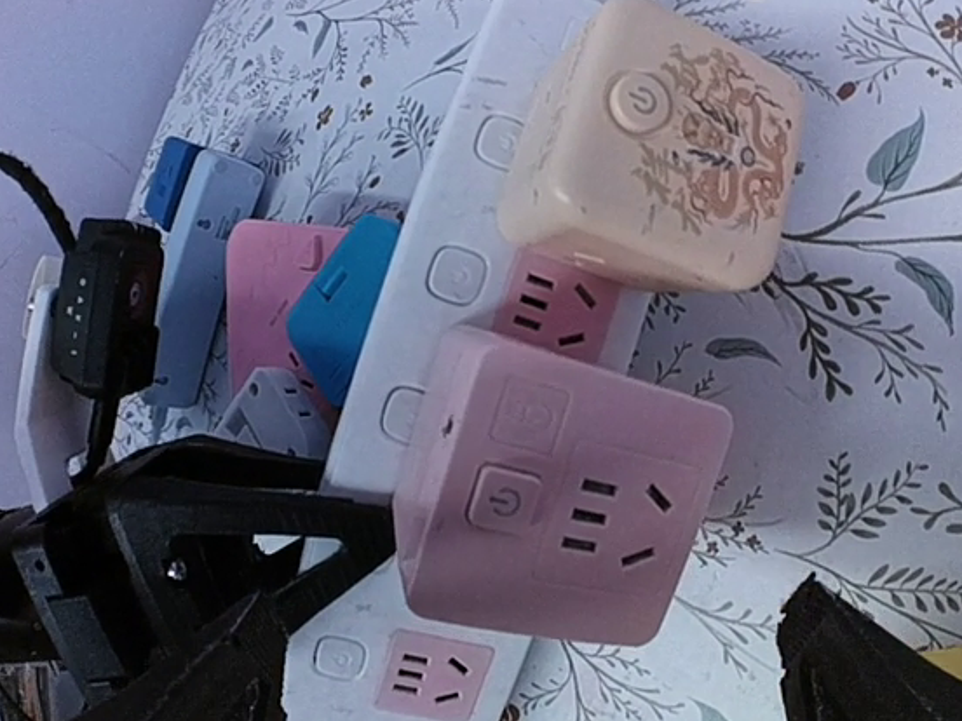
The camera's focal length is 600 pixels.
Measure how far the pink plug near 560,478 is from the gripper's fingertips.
Distance is 3.1 cm.
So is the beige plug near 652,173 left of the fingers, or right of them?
The answer is right.
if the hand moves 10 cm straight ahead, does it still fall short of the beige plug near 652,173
No.
